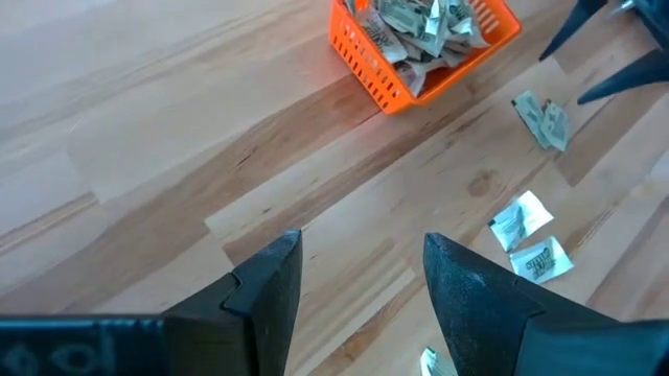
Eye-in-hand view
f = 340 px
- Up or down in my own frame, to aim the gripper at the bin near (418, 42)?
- up
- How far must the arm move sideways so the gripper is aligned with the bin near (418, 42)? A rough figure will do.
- 6 centimetres to the right
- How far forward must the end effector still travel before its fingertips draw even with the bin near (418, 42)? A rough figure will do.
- roughly 21 centimetres
